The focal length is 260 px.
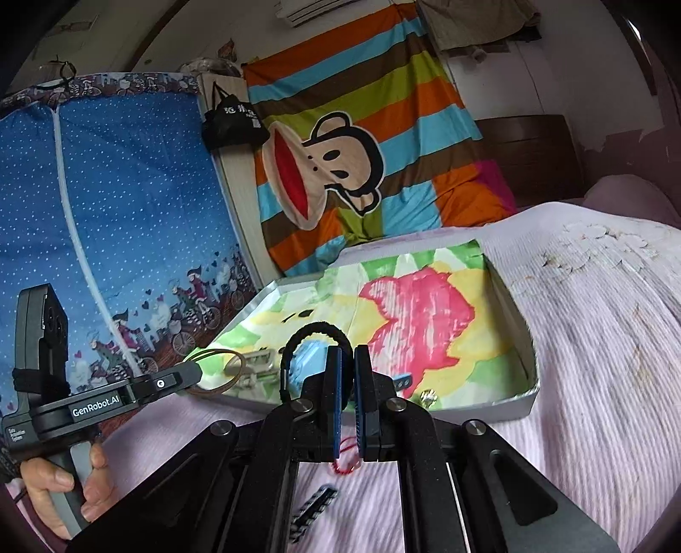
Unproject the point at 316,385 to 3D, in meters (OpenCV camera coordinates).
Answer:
(-0.009, 0.036, 0.091)

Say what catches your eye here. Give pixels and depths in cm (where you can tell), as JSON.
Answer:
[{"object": "curtain", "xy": [106, 192]}, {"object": "grey tray", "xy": [517, 402], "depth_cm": 13.4}]

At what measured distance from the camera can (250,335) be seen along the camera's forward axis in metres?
0.355

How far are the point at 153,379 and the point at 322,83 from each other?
1731mm

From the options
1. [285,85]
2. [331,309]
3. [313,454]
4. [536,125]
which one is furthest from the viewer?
[285,85]

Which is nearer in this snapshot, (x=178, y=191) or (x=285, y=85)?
(x=178, y=191)

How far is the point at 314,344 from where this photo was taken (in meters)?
0.243

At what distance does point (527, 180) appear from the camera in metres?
1.122

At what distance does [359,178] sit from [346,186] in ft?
0.311

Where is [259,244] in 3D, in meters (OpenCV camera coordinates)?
(-0.456, -0.232, 1.384)

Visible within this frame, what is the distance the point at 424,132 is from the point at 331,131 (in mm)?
538

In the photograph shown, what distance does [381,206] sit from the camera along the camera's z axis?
4.075ft

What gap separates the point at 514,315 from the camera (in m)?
0.213

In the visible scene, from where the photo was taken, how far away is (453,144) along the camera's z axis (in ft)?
3.679

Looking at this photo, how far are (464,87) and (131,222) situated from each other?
5.938 feet

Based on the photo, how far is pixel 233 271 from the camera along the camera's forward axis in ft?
3.682

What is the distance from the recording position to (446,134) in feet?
3.677

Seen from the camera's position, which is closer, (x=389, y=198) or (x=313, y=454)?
(x=313, y=454)
